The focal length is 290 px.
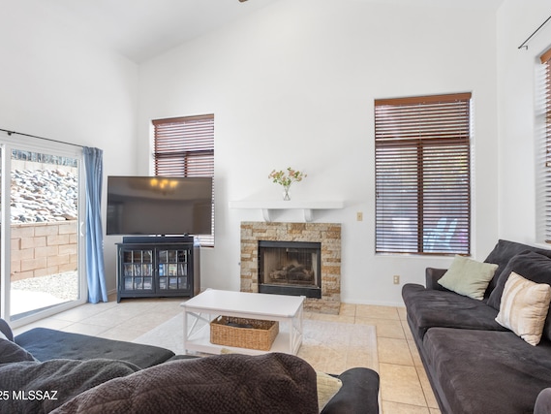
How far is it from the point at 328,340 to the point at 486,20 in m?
4.00

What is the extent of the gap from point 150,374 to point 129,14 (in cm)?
441

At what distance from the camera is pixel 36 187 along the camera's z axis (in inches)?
135

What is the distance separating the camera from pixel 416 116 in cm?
362

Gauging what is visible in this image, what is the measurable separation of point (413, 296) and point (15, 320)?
4060 mm

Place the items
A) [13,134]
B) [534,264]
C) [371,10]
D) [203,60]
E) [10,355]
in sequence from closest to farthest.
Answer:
[10,355] → [534,264] → [13,134] → [371,10] → [203,60]

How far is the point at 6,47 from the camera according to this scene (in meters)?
2.98

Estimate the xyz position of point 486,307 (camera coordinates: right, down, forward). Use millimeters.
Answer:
(1674, 798, 2276)

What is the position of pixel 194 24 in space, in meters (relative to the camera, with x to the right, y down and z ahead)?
(-1.12, -2.53, 4.11)

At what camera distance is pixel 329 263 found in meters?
3.75

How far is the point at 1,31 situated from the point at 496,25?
5258mm

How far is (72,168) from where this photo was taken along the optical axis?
384cm

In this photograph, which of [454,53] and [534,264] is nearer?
[534,264]

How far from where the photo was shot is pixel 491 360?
1.51 meters

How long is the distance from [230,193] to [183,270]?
48.6 inches

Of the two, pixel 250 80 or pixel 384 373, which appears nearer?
pixel 384 373

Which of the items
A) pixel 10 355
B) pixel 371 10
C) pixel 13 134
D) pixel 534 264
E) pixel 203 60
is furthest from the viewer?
pixel 203 60

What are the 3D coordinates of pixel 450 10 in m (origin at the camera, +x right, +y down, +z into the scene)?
(2.09, -2.35, 3.44)

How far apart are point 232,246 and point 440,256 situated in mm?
2717

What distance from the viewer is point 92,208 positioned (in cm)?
386

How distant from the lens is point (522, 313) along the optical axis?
1792mm

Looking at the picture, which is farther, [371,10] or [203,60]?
[203,60]

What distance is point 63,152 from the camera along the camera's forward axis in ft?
11.9
